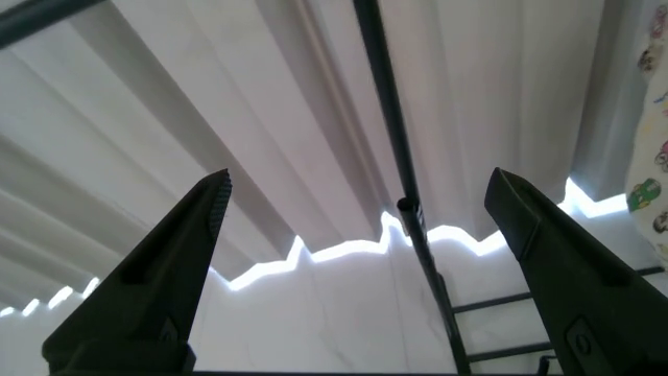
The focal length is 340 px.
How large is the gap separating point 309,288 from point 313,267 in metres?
0.080

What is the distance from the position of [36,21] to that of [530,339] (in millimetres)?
1212

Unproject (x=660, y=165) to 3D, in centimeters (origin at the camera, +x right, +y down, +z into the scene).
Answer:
(44.8, -3.3, 45.9)

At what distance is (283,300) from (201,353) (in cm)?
36.5

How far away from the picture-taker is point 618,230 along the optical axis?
41.71 inches

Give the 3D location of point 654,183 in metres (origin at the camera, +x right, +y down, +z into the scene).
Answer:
(0.454, -0.009, 0.473)

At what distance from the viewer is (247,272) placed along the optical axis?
1.403m

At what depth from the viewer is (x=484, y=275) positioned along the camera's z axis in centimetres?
110.8

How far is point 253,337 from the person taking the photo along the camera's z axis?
4.120 feet

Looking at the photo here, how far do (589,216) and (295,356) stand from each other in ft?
3.564

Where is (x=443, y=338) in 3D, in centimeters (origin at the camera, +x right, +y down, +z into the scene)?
(34.9, 46.2, 105.4)

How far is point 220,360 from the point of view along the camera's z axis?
1247mm

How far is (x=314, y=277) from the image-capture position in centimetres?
129.9

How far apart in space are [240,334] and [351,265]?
0.488 metres

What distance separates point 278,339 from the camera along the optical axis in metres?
1.224

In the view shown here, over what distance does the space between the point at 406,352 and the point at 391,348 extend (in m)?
0.047

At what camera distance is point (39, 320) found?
153.1 cm

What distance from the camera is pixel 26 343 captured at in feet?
4.888
